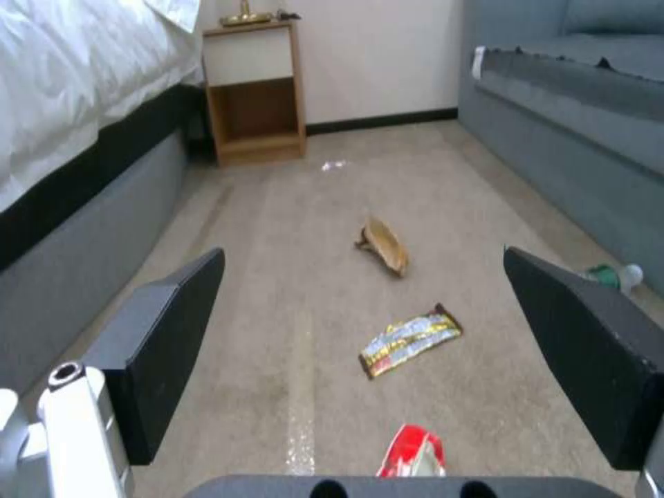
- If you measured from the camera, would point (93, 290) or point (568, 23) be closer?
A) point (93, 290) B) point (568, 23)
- A
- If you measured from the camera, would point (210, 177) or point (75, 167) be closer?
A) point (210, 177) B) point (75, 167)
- B
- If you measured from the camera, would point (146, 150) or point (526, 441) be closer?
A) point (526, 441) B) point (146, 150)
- A
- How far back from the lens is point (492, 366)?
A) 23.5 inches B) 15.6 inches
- A
